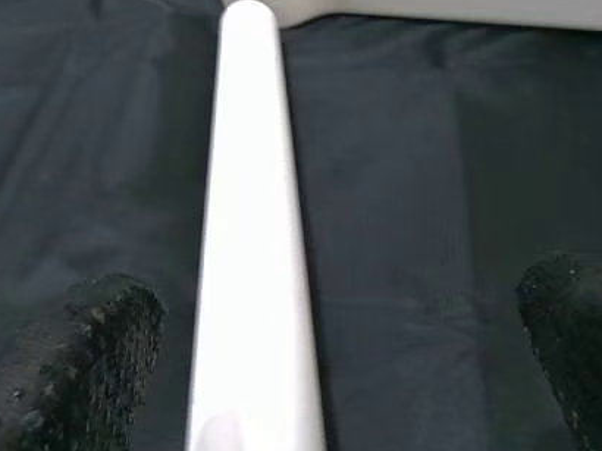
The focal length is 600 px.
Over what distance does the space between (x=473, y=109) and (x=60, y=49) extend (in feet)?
0.704

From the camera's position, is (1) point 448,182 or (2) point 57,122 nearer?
(1) point 448,182

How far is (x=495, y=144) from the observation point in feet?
0.686

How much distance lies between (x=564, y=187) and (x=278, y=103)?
0.105 meters

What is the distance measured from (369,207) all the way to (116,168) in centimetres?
10.4

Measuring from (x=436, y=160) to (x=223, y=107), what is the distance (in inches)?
3.13

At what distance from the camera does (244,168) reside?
0.192 meters

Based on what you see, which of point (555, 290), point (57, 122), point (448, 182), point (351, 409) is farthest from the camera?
point (57, 122)

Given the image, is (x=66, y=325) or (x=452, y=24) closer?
(x=66, y=325)

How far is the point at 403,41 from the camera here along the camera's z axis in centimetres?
25.5

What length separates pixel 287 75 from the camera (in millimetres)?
259

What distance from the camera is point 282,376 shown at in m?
0.137

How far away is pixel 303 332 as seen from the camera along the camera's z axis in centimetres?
15.0

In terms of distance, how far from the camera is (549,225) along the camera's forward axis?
0.184 meters

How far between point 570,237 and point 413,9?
0.129 meters

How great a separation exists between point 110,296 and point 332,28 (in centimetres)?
21.9

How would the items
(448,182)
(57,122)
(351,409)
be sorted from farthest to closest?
(57,122)
(448,182)
(351,409)

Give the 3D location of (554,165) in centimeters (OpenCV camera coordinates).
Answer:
(8.5, -2.0, 19.9)

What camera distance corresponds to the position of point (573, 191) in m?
0.191

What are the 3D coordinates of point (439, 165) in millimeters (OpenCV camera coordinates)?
(49, -20, 208)

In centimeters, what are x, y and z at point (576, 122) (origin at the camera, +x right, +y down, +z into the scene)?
(9.7, -3.6, 20.8)

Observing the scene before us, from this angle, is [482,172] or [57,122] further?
[57,122]

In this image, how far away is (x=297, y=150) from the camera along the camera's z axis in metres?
0.224
